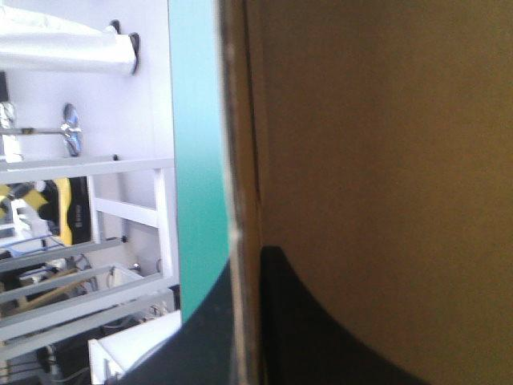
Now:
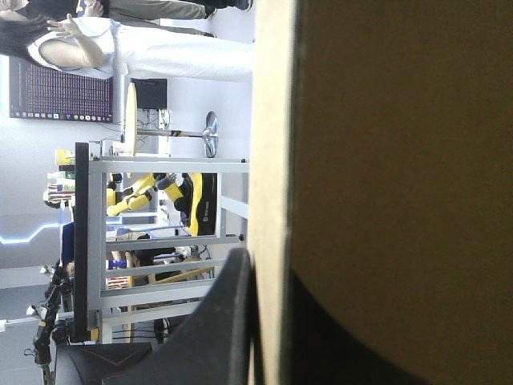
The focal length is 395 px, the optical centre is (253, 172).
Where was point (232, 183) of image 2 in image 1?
[106, 184]
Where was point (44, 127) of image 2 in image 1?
out of view
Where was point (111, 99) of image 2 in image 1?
out of view
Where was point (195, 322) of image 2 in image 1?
on the gripper
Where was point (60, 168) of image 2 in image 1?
out of view
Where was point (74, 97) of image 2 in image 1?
out of view
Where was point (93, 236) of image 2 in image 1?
out of view
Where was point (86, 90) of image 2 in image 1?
out of view
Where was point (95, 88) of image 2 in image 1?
out of view
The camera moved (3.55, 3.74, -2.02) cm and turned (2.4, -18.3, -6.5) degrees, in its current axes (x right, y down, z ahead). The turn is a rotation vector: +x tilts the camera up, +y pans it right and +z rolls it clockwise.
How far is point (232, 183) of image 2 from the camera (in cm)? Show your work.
In image 1: (106, 184)
Lens distortion: small
Without the rotation = (106, 184) rotated by (-2.4, 18.3, 6.5) degrees = (237, 191)
Parallax in y = 191 - 183 = 8 px, too small to triangulate
Depth by eye ≈ 274.1 cm
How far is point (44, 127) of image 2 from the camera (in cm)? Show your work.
In image 1: out of view, so can't triangulate
Depth by eye ≈ 465.3 cm
